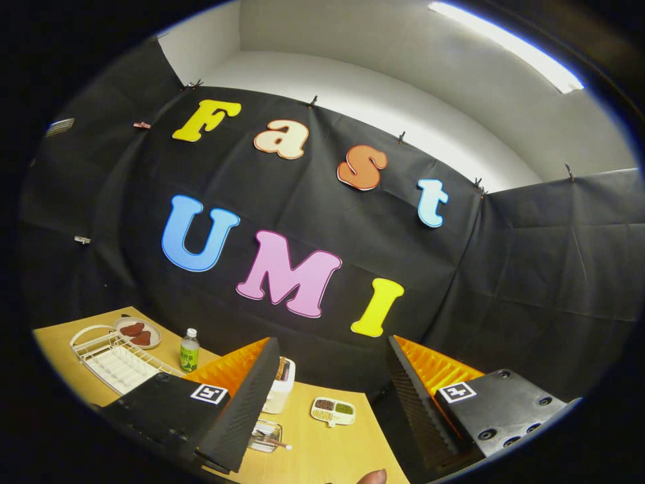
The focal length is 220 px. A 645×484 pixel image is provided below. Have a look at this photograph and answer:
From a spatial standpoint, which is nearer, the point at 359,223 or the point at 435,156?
the point at 359,223

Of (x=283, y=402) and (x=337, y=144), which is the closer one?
(x=283, y=402)

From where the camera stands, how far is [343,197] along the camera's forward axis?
3.029 feet

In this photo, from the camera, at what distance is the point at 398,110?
3.652ft

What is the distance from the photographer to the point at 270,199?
2.862 feet

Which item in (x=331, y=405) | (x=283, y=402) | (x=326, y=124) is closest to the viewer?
(x=283, y=402)

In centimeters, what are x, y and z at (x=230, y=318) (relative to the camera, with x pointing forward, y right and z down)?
(78.1, -37.4, 34.8)

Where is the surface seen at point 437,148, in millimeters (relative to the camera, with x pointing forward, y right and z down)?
(1095, 685, -661)

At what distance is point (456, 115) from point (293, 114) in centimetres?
129.5

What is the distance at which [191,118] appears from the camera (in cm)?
85.1

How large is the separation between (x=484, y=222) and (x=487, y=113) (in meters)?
1.28

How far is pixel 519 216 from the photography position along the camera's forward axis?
0.73 metres

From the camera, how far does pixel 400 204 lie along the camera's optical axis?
3.105 ft

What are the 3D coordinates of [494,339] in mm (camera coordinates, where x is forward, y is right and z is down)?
(599, 693, 450)

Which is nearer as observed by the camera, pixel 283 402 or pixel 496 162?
pixel 283 402

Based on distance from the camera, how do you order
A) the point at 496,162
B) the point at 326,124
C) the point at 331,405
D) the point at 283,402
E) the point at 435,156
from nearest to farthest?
the point at 283,402 → the point at 331,405 → the point at 326,124 → the point at 435,156 → the point at 496,162

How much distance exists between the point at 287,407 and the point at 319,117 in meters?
1.43

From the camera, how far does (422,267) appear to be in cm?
93.3

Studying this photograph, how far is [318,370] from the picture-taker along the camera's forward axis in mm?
802

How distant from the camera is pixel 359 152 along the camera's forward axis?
3.132 ft

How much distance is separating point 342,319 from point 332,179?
0.68 m

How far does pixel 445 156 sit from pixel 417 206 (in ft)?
1.70

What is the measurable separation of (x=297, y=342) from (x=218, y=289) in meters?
0.40
